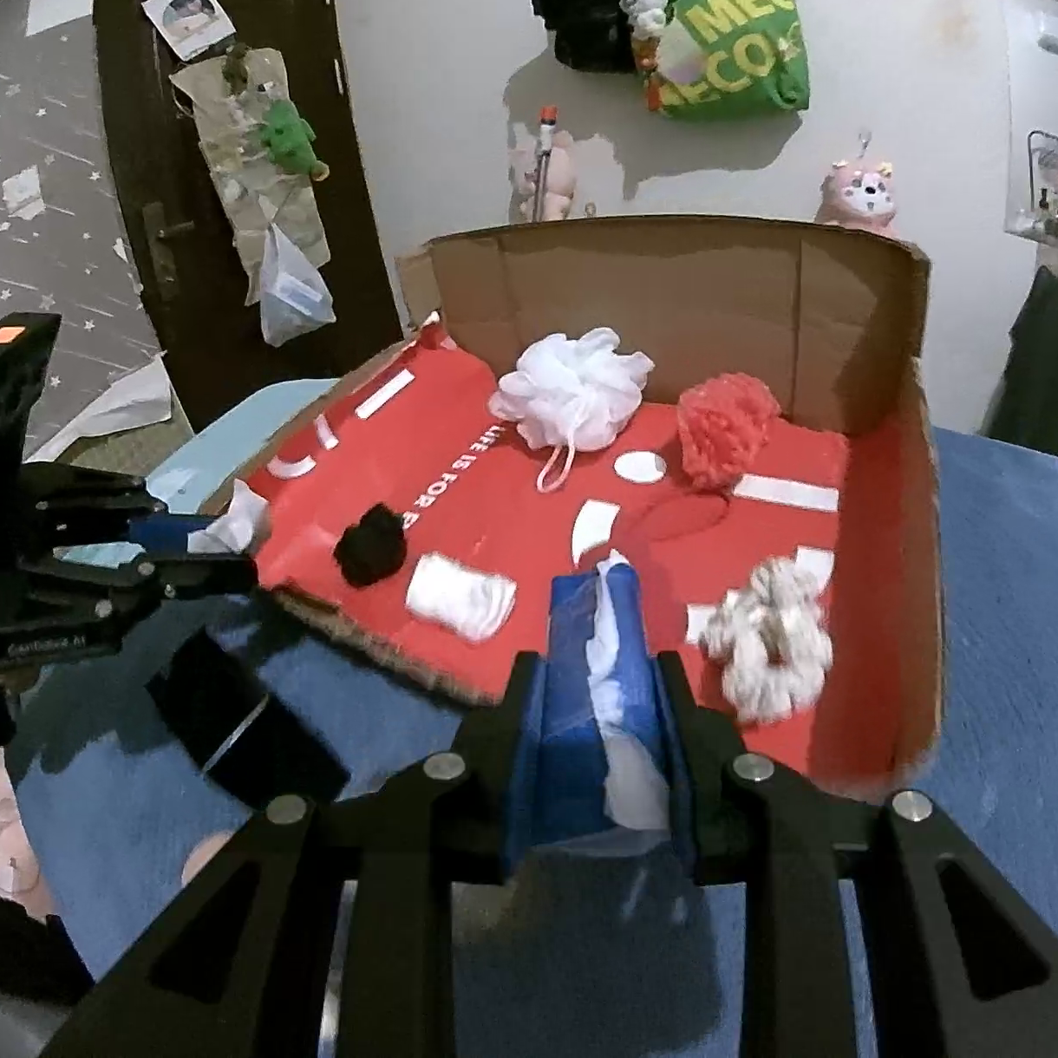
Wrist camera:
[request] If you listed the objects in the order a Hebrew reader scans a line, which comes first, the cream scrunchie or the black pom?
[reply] The cream scrunchie.
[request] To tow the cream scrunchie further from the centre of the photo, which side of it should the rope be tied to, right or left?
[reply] Right.
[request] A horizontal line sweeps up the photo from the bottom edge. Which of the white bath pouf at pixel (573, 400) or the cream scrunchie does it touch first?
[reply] The cream scrunchie.
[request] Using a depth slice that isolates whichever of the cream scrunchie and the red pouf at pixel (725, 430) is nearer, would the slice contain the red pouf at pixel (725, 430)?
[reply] No.
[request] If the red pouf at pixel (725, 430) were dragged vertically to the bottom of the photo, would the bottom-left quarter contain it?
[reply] No.
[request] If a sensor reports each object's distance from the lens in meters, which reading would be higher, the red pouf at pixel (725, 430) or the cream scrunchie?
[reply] The red pouf.
